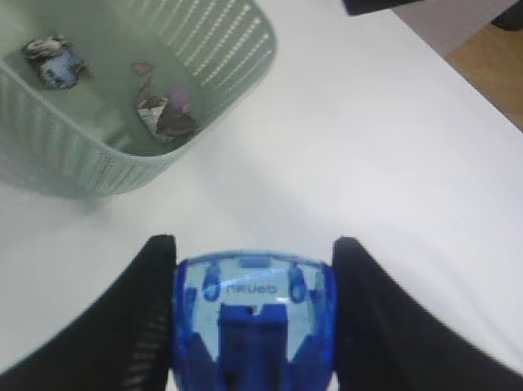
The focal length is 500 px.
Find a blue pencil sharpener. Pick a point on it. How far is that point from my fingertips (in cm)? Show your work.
Where the fingertips would meet: pixel (254, 274), depth: about 12.0 cm
Blue pencil sharpener: pixel (254, 312), depth: about 9.9 cm
Ahead = object depth - fingertip depth = 9.9 - 12.0 = -2.1 cm
Right of the fingertips: about 0.0 cm
Down from the fingertips: about 0.2 cm
Straight-line distance = sqrt(ahead^2 + right^2 + down^2) = sqrt((-2.1)^2 + 0.0^2 + 0.2^2) = 2.1 cm
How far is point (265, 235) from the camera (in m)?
0.36
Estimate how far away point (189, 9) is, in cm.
36.6
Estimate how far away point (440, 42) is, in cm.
143.8
